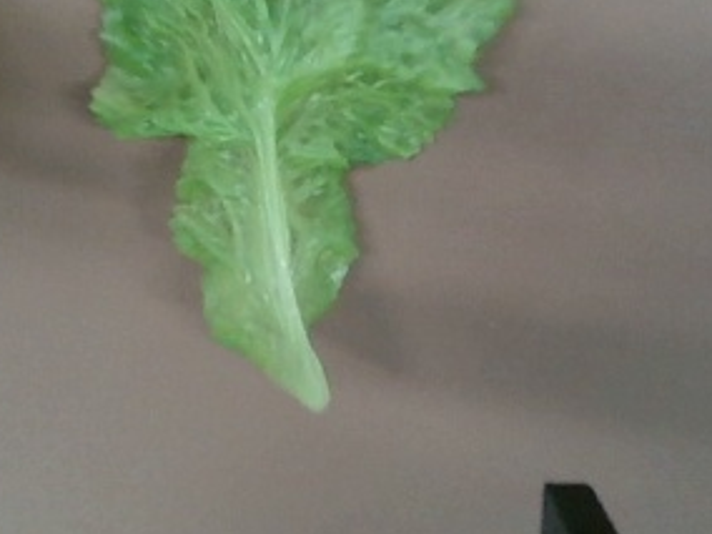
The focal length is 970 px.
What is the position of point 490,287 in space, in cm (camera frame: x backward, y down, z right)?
(-32.2, 0.6, 4.4)

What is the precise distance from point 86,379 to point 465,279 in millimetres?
135

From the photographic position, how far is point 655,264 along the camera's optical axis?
1.040ft

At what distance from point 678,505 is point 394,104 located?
18.0 cm

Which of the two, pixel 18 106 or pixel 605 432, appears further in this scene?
pixel 605 432

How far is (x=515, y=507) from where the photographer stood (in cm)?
35.9

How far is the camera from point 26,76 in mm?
293

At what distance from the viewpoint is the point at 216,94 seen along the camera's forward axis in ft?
0.916

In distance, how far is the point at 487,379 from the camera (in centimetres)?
33.7

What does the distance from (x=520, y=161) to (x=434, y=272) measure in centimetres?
4.6

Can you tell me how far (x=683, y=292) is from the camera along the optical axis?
1.054ft

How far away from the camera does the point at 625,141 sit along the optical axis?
29.9 cm

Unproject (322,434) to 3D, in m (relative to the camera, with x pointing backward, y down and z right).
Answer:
(-0.348, 0.058, -0.012)

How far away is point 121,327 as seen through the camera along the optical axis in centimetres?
33.1

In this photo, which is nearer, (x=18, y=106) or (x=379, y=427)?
(x=18, y=106)

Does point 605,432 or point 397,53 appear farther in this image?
point 605,432

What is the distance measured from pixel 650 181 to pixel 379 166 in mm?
85

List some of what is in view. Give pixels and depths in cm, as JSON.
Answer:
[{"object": "lettuce leaf", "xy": [302, 48], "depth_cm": 27.1}]
